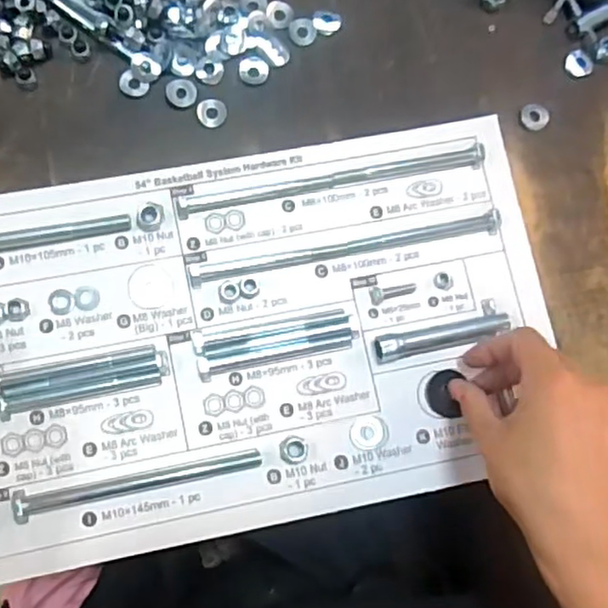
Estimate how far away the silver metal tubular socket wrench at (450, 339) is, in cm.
42.1
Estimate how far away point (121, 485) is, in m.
0.39
